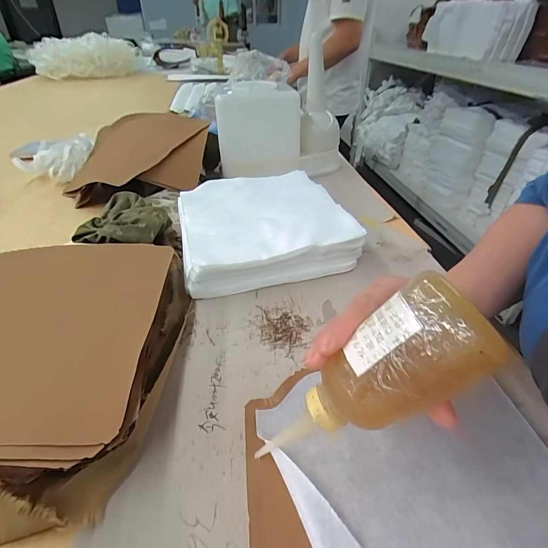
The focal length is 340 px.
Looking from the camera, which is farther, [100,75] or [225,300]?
[100,75]

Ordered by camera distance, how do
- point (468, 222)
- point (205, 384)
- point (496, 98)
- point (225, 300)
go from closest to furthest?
point (205, 384) < point (225, 300) < point (468, 222) < point (496, 98)

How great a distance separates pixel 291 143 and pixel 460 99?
1755 millimetres

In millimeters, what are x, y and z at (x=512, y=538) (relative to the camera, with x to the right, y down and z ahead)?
(146, 163, 211)

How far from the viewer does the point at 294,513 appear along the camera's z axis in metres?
0.219

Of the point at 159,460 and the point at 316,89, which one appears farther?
the point at 316,89

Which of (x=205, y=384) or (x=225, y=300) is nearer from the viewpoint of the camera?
(x=205, y=384)

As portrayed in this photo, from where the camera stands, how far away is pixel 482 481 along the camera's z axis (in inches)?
9.30

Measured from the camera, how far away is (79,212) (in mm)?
582

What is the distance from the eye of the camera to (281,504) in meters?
0.225

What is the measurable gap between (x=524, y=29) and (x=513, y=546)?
6.683ft

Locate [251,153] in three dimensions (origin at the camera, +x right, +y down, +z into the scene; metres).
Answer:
(-0.049, -0.266, 0.757)

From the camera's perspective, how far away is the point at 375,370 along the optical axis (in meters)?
0.191

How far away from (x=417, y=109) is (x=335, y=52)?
59.82 inches

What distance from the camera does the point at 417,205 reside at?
2147 mm

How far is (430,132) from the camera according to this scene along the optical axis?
80.19 inches

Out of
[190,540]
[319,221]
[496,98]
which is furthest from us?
[496,98]

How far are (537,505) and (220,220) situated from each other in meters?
0.400

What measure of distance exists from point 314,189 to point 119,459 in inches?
16.24

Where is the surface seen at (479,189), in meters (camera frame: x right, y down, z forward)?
(1.024, -0.421, 1.719)

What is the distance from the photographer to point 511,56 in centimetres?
155.6

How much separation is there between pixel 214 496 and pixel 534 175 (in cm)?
155.3

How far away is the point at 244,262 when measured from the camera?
0.384m
